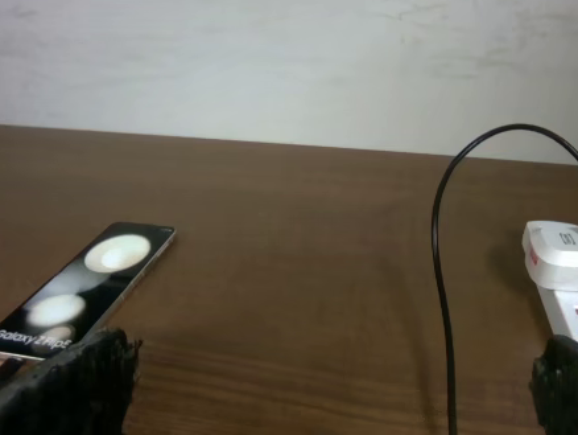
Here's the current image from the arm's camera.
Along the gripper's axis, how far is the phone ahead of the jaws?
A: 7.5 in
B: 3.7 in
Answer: A
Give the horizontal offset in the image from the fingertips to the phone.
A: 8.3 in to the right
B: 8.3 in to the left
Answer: B
